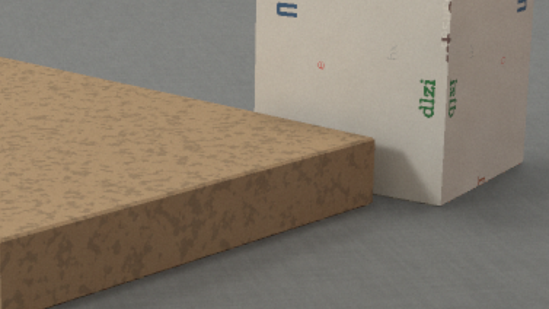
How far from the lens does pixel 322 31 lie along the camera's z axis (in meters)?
0.484

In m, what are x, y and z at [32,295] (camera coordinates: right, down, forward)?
(-0.062, 0.036, 0.371)

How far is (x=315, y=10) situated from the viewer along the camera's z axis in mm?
484

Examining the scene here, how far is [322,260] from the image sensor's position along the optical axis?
42.1 centimetres

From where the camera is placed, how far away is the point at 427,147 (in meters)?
0.472

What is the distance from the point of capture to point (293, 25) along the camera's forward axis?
1.606 ft

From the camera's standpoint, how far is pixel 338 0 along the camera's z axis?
0.479 meters

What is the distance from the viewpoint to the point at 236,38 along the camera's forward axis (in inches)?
30.44

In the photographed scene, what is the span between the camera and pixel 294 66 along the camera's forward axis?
49.3cm

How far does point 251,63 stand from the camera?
27.84 inches
